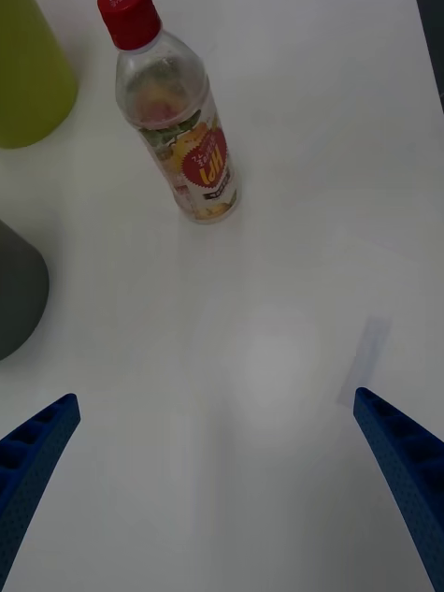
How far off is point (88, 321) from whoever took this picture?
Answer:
15.2 inches.
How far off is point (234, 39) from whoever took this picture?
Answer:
18.1 inches.
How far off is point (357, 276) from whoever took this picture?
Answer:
13.4 inches.
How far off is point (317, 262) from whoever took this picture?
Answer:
13.9 inches.
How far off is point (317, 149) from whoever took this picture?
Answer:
15.3 inches.
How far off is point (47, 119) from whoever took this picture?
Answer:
18.4 inches.
